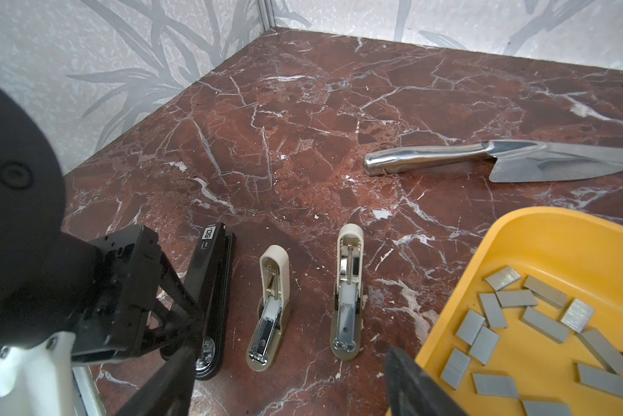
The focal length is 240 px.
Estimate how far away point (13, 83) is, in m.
0.438
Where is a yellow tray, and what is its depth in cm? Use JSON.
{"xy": [475, 270], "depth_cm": 17.7}
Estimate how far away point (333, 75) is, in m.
0.484
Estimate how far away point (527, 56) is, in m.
0.415
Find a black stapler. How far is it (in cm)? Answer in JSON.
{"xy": [212, 286], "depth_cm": 26.0}
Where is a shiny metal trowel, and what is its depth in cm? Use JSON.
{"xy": [511, 157], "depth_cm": 27.0}
